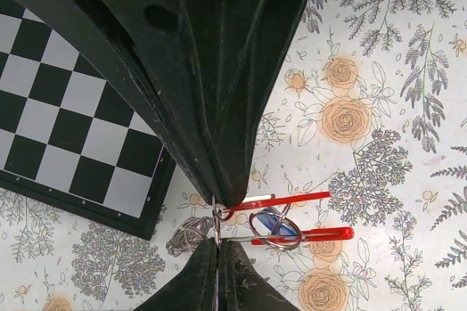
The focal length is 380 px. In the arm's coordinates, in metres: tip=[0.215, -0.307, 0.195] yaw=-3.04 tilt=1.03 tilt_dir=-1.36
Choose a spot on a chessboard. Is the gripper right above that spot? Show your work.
Chessboard: at (3, 108)
Spot straight below the gripper: (263, 253)
Offset right in the picture ≈ -0.242 m
Offset up in the picture ≈ 0.133 m
Picture right, in the arm's axes = (cos(yaw), sin(yaw)) = (cos(-3.04), sin(-3.04)) = (-0.995, -0.101)
Picture up, in the arm's axes = (-sin(yaw), cos(yaw)) = (0.101, -0.995)
Move = offset right * picture right + offset up * picture up = -0.242 * (-0.995, -0.101) + 0.133 * (0.101, -0.995) = (0.254, -0.108) m
Target = tip + move = (0.215, -0.307) + (0.254, -0.108) = (0.469, -0.415) m
Distance to move = sqrt(0.254^2 + (-0.108)^2) = 0.276 m
Lined up (within 0.02 m)? 0.276 >= 0.02, so no
